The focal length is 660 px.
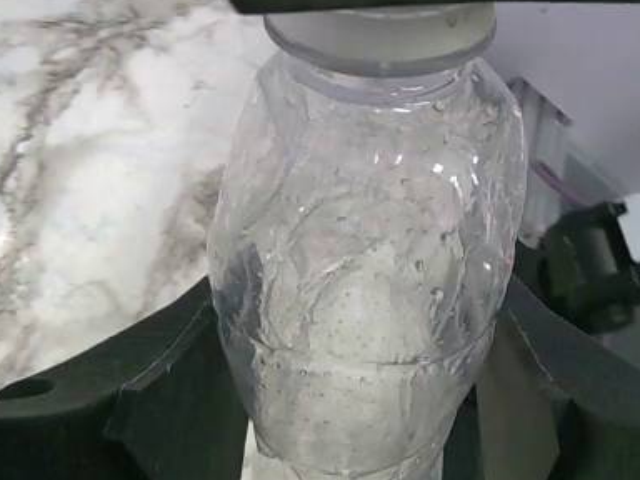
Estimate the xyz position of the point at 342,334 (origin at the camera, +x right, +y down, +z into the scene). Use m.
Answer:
(0.003, 0.013, 0.094)

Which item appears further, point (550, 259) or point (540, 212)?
point (540, 212)

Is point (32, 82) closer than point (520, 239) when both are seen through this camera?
Yes

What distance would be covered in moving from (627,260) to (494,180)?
387 millimetres

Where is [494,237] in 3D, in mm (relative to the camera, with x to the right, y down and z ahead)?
(26, 0, 97)

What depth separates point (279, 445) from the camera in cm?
11.3

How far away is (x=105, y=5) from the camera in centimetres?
47.6

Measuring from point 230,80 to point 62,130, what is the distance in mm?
139

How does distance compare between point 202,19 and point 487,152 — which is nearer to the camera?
point 487,152

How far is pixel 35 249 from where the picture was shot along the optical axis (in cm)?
38.5

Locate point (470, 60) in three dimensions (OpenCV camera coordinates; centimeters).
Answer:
(2.1, -2.5, 8.8)

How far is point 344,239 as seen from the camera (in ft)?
0.289

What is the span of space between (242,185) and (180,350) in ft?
0.080

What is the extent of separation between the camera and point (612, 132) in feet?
2.435

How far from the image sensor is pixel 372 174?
0.086 m

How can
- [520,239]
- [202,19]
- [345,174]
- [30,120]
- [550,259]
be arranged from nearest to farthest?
1. [345,174]
2. [30,120]
3. [550,259]
4. [202,19]
5. [520,239]

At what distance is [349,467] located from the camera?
0.111 m

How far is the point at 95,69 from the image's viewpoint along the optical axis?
0.451m

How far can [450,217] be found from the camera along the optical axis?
0.090m

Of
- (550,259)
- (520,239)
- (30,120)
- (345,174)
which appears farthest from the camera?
(520,239)

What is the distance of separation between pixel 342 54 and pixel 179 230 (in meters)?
0.369

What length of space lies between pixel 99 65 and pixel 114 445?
42.6cm

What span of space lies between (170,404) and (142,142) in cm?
38.3
